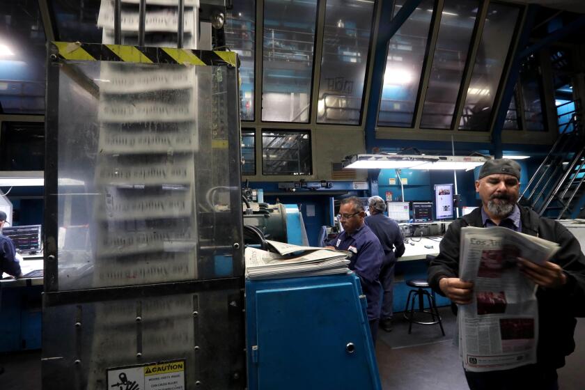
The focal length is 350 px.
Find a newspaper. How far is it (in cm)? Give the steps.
Position in the image: (499, 299)
Edges: (494, 370), (502, 228)
Size in the image = sqrt((502 - 494)^2 + (370 - 228)^2) = 142 px
True size ≈ 55.0 cm
Distance from the camera = focal length * true size / size in the image = 350 * 55.0 / 142 = 135.6 cm
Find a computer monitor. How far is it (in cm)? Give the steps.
Position in the image: (443, 201)
Edges: (443, 184), (443, 219)
Size in the image = 219 - 184 = 35 px
True size ≈ 45.0 cm
Distance from the camera = focal length * true size / size in the image = 350 * 45.0 / 35 = 450.0 cm
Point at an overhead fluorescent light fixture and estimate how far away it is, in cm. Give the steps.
Position in the image: (411, 161)
Edges: (343, 161), (487, 160)
Size in the image = sqrt((487 - 343)^2 + (161 - 160)^2) = 144 px
True size ≈ 173.8 cm
Distance from the camera = focal length * true size / size in the image = 350 * 173.8 / 144 = 422.4 cm
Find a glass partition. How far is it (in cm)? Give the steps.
Position in the image: (145, 173)
Edges: (143, 65), (147, 282)
Size in the image = sqrt((147 - 143)^2 + (282 - 65)^2) = 217 px
True size ≈ 78.2 cm
Distance from the camera = focal length * true size / size in the image = 350 * 78.2 / 217 = 126.1 cm
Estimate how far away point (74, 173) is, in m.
1.23
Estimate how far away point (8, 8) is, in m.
4.27
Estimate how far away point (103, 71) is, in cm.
125.8
